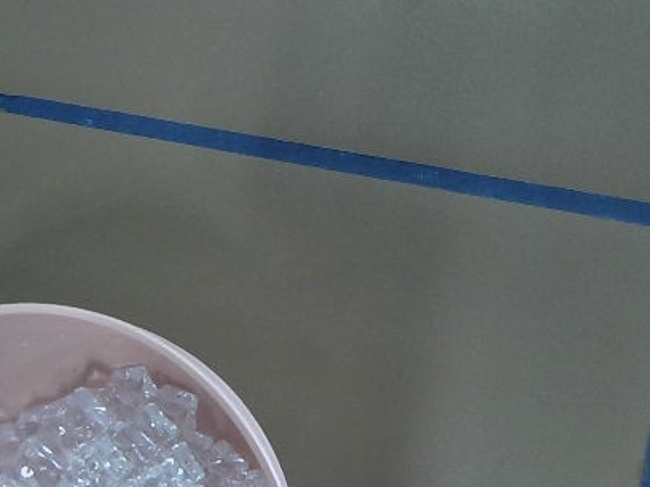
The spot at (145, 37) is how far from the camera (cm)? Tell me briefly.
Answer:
I'd say 36.3 cm.
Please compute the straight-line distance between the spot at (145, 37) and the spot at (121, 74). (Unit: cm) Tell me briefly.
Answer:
My estimate is 2.2 cm.
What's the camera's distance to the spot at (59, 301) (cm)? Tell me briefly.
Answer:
The spot at (59, 301) sits about 36.3 cm away.
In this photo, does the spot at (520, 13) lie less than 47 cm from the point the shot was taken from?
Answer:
Yes.
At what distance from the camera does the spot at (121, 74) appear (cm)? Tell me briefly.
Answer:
It's 36.4 cm away.
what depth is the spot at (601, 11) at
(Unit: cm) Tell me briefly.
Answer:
It's about 33.7 cm away.
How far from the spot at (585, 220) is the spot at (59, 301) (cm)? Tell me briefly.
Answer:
~25.4 cm
